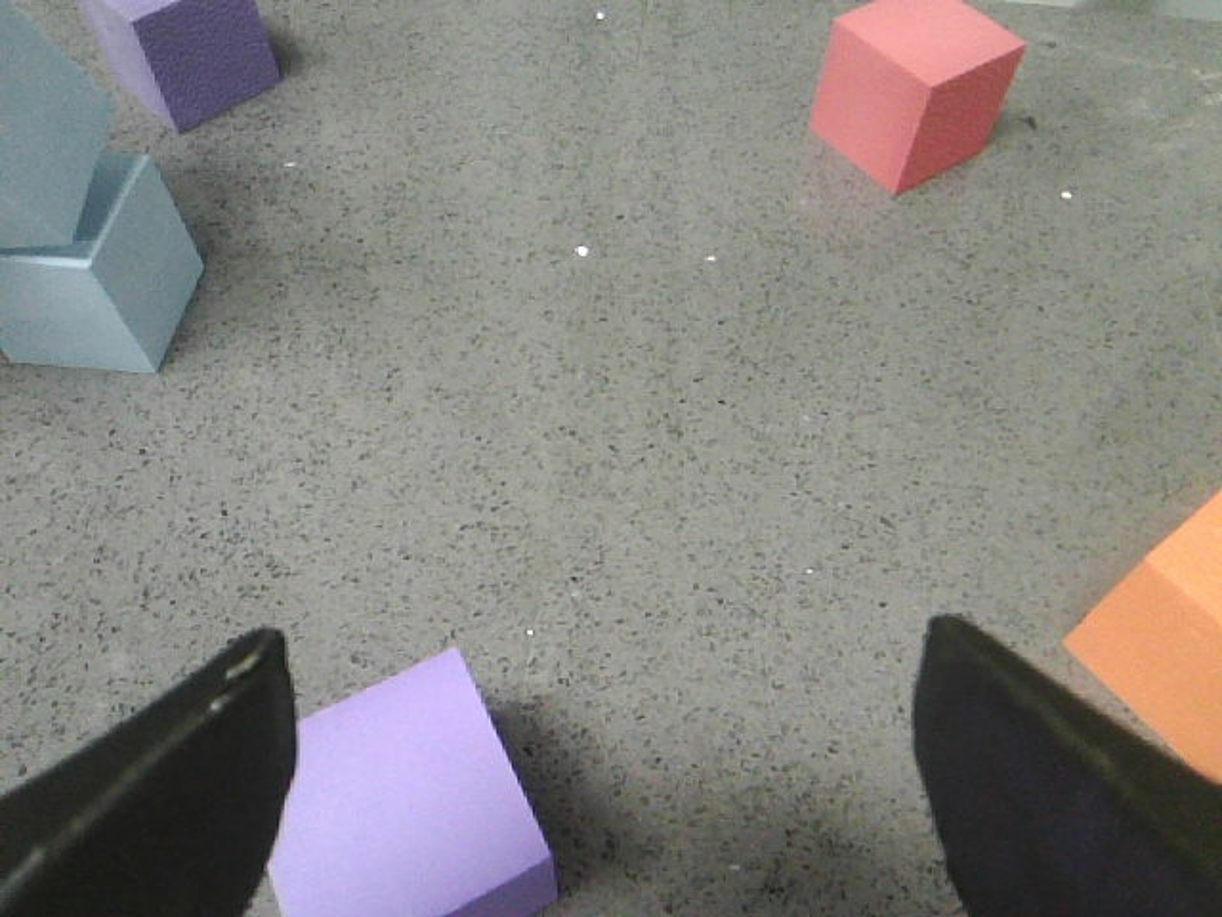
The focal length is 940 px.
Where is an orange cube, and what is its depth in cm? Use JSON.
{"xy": [1152, 639], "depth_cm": 28.7}
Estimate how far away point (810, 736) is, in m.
0.304
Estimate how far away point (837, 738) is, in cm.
30.3
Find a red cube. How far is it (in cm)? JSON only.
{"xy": [919, 71], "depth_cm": 40.9}
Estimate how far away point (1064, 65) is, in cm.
51.6
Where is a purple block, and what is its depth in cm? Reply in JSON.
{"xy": [409, 820], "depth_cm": 22.9}
